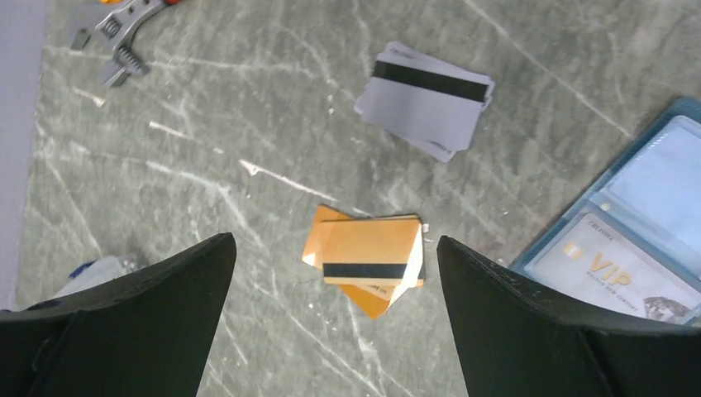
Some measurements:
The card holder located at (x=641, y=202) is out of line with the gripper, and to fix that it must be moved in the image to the left.
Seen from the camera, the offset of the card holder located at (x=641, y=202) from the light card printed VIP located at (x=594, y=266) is 2.1cm to the right, 4.4cm up and 1.3cm back.
